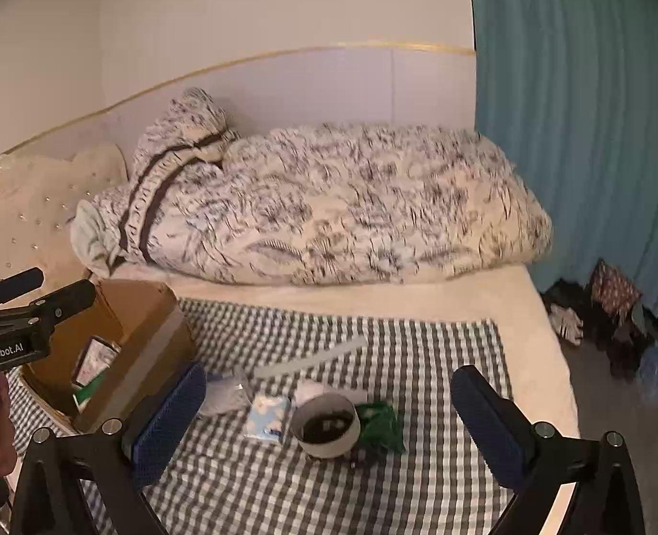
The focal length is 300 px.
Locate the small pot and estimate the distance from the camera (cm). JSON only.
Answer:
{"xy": [325, 424], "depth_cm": 32.7}

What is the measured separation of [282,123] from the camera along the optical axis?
3.891 feet

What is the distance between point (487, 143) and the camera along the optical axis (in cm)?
77.6

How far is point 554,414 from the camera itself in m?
0.302

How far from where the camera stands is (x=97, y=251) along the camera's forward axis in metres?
0.712

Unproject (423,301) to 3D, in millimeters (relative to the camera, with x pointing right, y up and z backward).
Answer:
(186, -66, -560)

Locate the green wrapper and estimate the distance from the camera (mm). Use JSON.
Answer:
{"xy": [382, 424], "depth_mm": 335}

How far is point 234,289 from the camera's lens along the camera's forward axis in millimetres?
650

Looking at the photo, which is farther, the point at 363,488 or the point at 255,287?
the point at 255,287

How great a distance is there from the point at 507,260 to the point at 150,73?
183.0 cm

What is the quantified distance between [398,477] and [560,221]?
1424mm

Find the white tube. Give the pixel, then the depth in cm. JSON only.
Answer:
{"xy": [310, 363], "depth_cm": 46.1}

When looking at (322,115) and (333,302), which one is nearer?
(333,302)

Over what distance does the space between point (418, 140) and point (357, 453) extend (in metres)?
0.738

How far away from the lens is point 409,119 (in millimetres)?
1054

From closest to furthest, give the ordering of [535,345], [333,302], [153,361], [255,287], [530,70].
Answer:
1. [153,361]
2. [535,345]
3. [333,302]
4. [255,287]
5. [530,70]

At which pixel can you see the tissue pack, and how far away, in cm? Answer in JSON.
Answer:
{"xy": [269, 418], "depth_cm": 36.5}

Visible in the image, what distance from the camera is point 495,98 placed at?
0.924 meters

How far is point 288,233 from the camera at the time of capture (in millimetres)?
603

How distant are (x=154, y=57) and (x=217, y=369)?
5.392ft

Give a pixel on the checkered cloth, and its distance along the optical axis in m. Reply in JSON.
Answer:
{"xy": [282, 507], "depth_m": 0.267}

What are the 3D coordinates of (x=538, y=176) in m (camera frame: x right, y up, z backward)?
(0.938, 0.421, -1.041)
